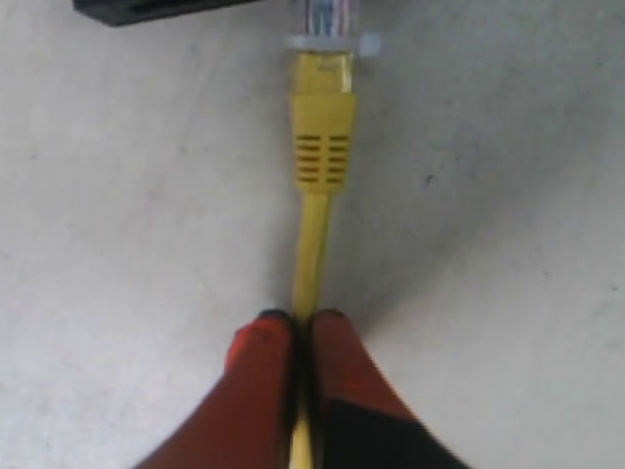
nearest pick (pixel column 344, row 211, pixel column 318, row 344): Pixel column 318, row 344.
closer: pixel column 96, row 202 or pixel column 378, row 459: Pixel column 378, row 459.
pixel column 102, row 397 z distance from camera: 133 millimetres.
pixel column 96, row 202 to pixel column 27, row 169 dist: 15 millimetres.
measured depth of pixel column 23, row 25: 117 millimetres.
